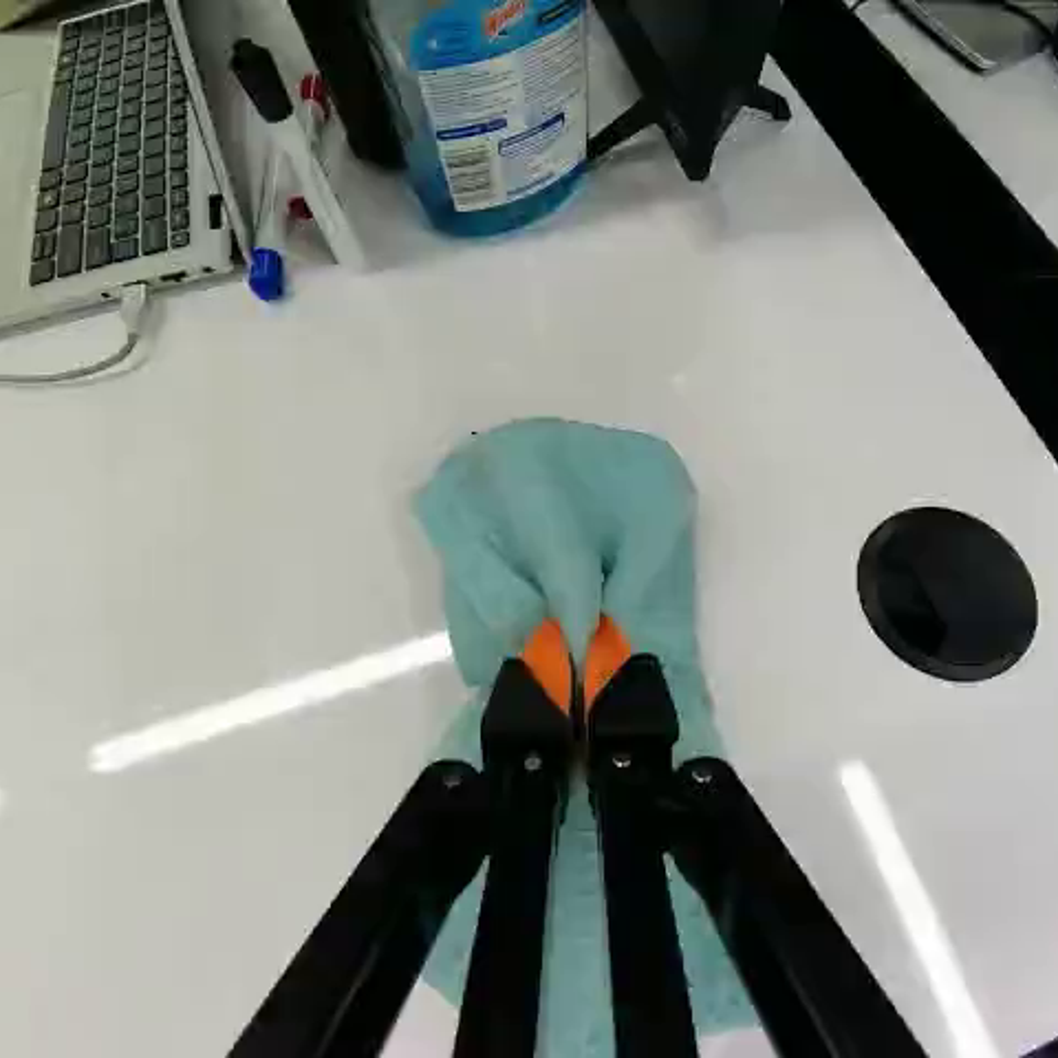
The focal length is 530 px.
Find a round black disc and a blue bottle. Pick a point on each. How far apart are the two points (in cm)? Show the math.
Round black disc: at (946, 591), depth ≈ 26.7 cm
Blue bottle: at (499, 133), depth ≈ 27.9 cm
Difference across the image ≈ 33.5 cm
Depth difference = 27.9 − 26.7 = 1.2 cm
Total distance = √(difference across the image² + depth difference²) = √(33.5² + 1.2²) = 33.5 cm
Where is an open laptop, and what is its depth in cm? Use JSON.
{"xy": [109, 144], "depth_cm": 34.8}
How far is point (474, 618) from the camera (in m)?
0.20
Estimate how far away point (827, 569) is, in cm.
27.2
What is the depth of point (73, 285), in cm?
31.4
